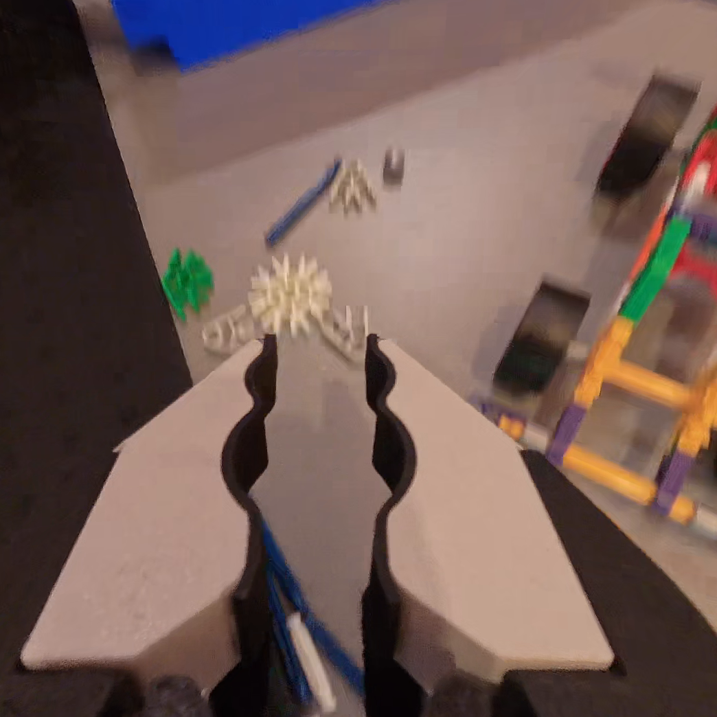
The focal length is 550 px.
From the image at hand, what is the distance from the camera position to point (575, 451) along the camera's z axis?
201mm

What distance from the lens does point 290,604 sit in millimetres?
206

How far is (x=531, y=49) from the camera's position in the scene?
11.91 inches

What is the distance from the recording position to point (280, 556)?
20.9cm

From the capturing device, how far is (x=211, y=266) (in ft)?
0.870

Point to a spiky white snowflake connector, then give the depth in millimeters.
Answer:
(290, 290), 254 millimeters

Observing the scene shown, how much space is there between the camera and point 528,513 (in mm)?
83

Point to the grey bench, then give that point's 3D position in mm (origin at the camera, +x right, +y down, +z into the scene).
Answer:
(483,134), at (59, -108, 285)

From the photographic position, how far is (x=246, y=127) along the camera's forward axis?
29.5 centimetres

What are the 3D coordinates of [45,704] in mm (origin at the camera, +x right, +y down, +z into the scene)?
(-33, 37, 54)

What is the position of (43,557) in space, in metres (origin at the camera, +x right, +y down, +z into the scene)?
(-0.042, 0.027, 0.069)

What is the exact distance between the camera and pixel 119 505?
0.257 feet
